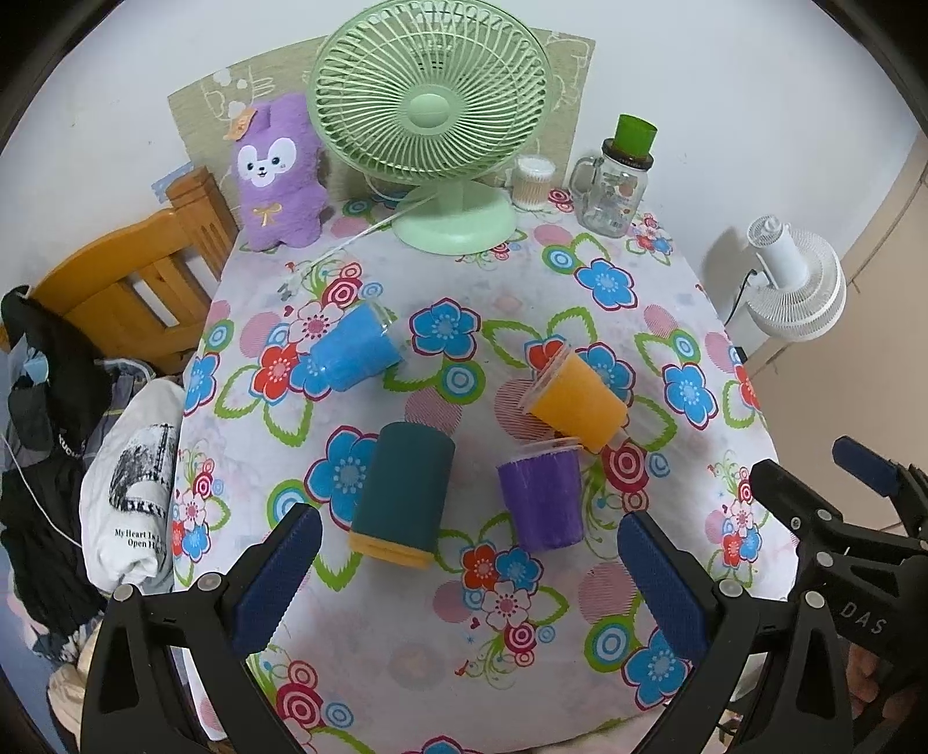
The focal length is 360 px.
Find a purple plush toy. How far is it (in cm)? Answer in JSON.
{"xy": [279, 174], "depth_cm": 33.6}
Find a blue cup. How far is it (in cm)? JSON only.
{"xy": [354, 354], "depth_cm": 30.1}
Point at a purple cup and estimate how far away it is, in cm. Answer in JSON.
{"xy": [543, 499], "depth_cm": 24.6}
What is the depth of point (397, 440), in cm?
27.0
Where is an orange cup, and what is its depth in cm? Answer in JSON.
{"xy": [577, 403], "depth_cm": 28.3}
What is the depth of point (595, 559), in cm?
28.1
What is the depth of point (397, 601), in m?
0.262
